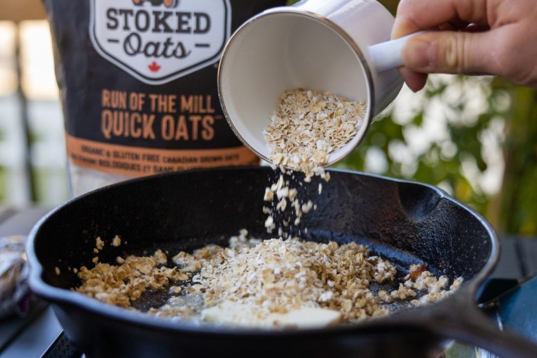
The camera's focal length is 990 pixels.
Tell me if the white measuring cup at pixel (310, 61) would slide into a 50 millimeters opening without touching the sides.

no

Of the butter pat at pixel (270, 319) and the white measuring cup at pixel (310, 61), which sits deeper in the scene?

the white measuring cup

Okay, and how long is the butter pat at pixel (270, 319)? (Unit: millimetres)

about 71 millimeters

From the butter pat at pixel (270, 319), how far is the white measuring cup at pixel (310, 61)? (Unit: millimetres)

about 181 millimeters

